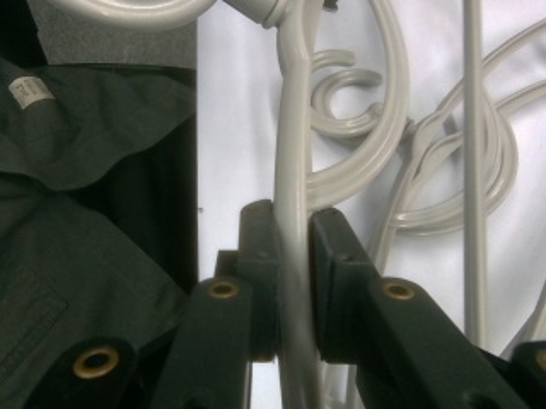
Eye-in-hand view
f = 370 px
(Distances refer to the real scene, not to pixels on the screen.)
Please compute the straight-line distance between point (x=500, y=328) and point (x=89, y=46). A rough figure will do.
44 inches
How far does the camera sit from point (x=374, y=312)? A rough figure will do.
3 inches
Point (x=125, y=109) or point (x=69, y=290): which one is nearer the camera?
Point (x=69, y=290)
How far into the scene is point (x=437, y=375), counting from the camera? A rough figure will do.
2 inches
